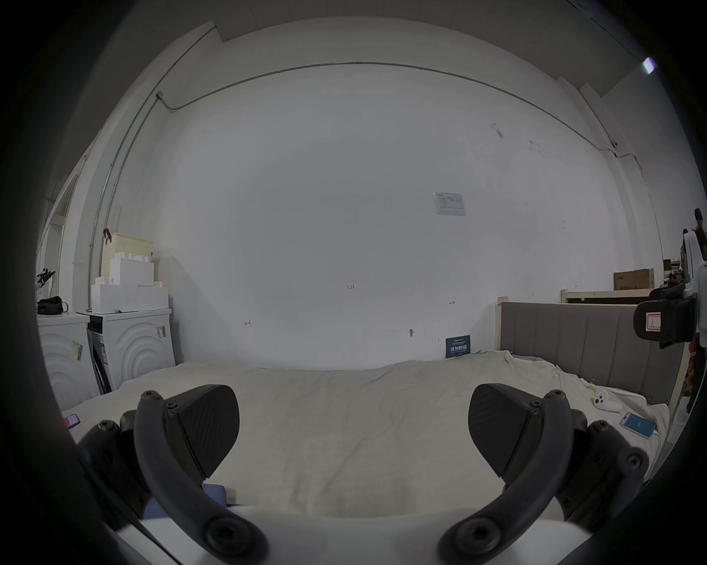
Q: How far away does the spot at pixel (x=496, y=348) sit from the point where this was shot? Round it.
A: Estimated at 1.1 m.
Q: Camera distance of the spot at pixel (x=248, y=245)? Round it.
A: The spot at pixel (x=248, y=245) sits about 1.2 m away.
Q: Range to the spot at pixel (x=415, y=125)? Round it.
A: Maybe 1.2 m.
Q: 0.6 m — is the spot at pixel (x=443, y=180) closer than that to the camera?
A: No
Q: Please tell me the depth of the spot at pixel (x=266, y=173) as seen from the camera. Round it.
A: About 1.2 m from the camera.
